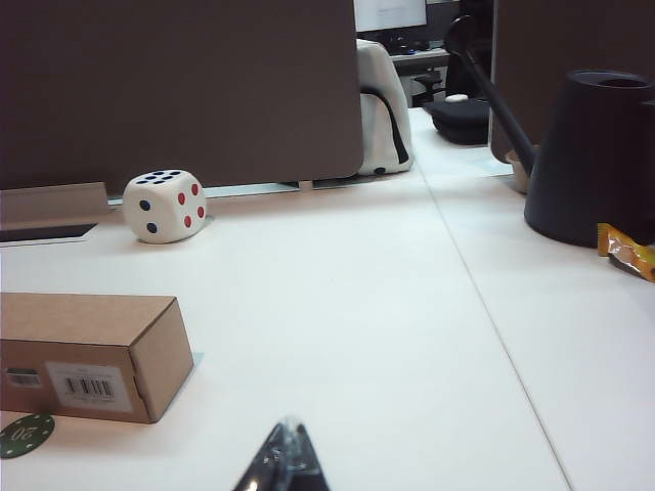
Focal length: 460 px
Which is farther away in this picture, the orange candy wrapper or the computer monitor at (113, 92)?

computer monitor

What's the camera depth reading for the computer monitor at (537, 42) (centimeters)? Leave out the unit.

64.1

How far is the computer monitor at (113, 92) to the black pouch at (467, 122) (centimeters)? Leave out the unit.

64.7

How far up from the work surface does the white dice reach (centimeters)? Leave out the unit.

8.1

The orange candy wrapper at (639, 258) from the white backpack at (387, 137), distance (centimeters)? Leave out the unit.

43.3

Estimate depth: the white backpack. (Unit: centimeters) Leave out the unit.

78.5

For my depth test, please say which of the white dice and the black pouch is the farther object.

black pouch

